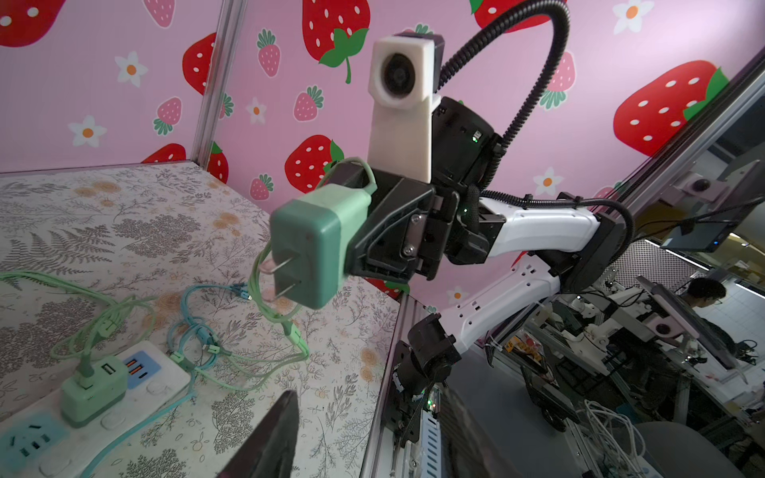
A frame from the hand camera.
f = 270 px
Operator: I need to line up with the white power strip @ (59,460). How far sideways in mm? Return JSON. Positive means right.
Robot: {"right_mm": -265}
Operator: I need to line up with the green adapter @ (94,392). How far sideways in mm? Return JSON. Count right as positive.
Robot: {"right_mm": -245}
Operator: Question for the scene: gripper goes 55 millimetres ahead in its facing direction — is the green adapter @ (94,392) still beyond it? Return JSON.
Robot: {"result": true}
